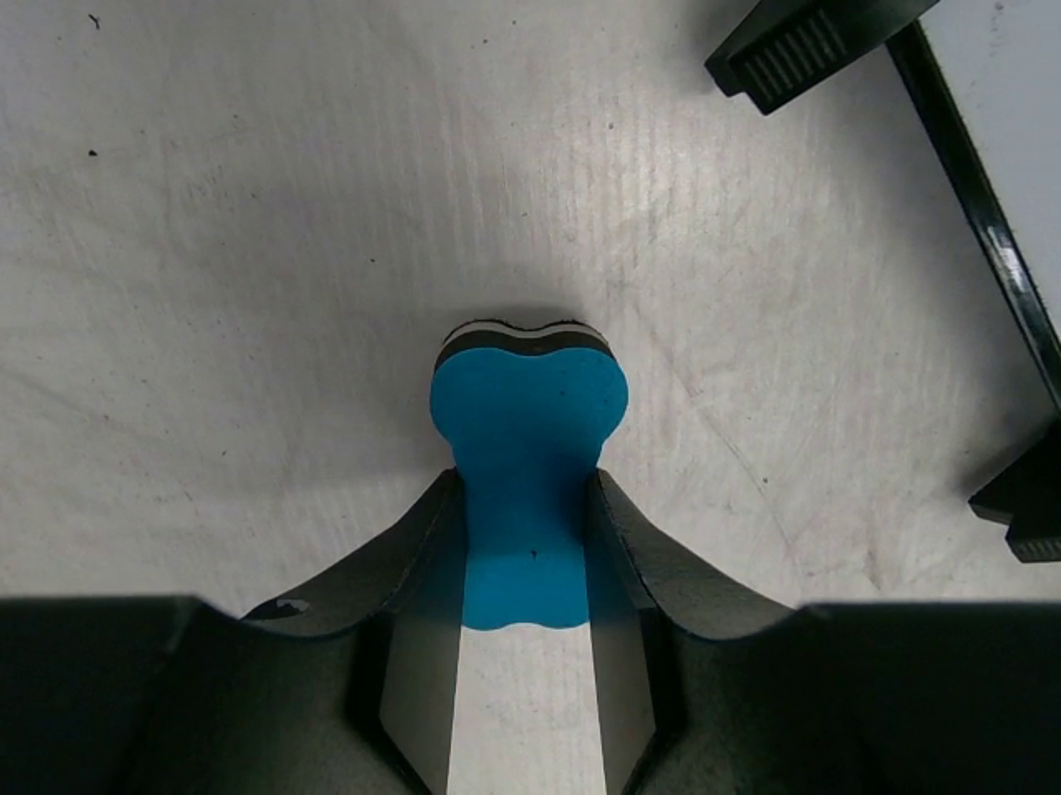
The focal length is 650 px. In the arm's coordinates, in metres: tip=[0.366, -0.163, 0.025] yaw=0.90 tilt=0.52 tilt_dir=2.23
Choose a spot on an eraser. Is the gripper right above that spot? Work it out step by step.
Eraser: pixel (528, 423)
Where the gripper would land: (527, 482)
Error right in the image ≈ -0.002 m
Error up in the image ≈ 0.022 m
Image right, in the arm's axes = (cos(yaw), sin(yaw)) = (cos(0.90), sin(0.90)) = (0.622, 0.783)
Image up, in the arm's axes = (-sin(yaw), cos(yaw)) = (-0.783, 0.622)
Move = error right × image right + error up × image up = -0.002 × (0.622, 0.783) + 0.022 × (-0.783, 0.622) = (-0.018, 0.012) m
Target = tip + move = (0.366, -0.163) + (-0.018, 0.012) = (0.348, -0.151) m
Distance to move = √((-0.018)² + 0.012²) = 0.022 m
Lined up (within 0.02 m)? 0.022 ≥ 0.02, so no
